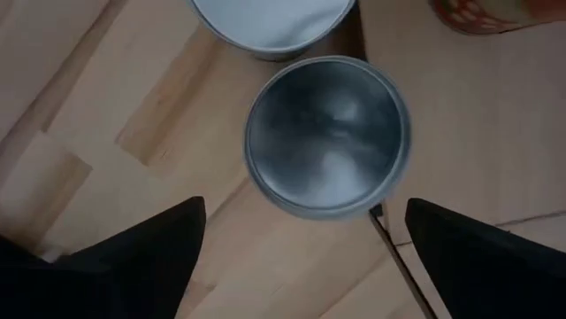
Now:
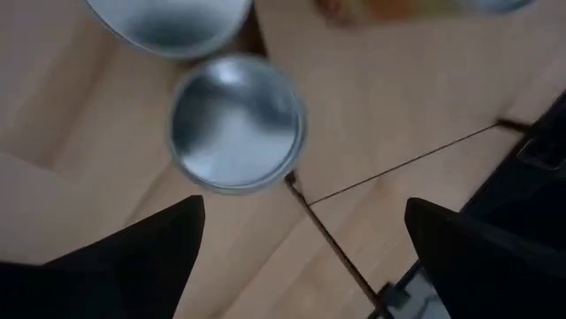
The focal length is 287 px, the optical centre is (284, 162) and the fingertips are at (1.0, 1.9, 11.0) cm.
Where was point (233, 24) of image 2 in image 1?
[335, 17]
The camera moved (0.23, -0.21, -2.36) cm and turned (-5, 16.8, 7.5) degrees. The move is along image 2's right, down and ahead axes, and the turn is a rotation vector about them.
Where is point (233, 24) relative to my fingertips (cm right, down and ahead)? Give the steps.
In image 1: (335, 17)
Lens distortion: small
Without the rotation = (335, 17) rotated by (5, -16.8, -7.5) degrees = (229, -16)
Shift in y = -16 − 24 = -40 px
Pixels from centre = -16 − 162 = -178 px
Depth = (focal length × move down − pixels from centre × move ahead) ÷ shift = (287 × (-0.21) − (-178) × (-2.36)) ÷ (-40) = (-60.27 − 420.08) ÷ (-40) = -480.35 ÷ (-40) = 12.0 cm
Right of the camera = (x − centre x) × depth ÷ focal length = (233 − 284) × 12.0 ÷ 287 = -2.1 cm
Down from the camera = (y − centre y) × depth ÷ focal length = (24 − 162) × 12.0 ÷ 287 = -5.8 cm
From the fingertips = (right, down, depth) − fingertips = (-2.1, -5.8, 12.0) − (1.0, 1.9, 11.0) = (-3.1, -7.7, 1.0) cm
Between the fingers? no
